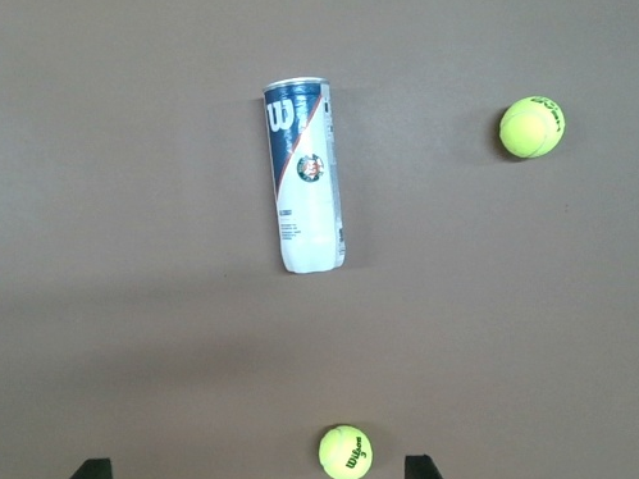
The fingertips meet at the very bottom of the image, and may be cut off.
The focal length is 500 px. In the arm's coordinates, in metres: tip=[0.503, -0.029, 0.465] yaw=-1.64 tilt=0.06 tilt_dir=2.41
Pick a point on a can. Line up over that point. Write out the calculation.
Can: at (296, 103)
Going straight down, the gripper lands at: (294, 269)
Error right in the picture ~ 0.006 m
Error up in the picture ~ 0.189 m
Picture right, in the arm's axes = (cos(yaw), sin(yaw)) = (cos(-1.64), sin(-1.64)) = (-0.069, -0.998)
Picture up, in the arm's axes = (-sin(yaw), cos(yaw)) = (0.998, -0.069)
Move = error right * picture right + error up * picture up = 0.006 * (-0.069, -0.998) + 0.189 * (0.998, -0.069) = (0.188, -0.019) m
Goal = tip + move = (0.503, -0.029) + (0.188, -0.019) = (0.691, -0.048) m
Distance to move = sqrt(0.188**2 + (-0.019)**2) = 0.189 m
Lined up before the move (within 0.02 m)? 0.189 >= 0.02, so no
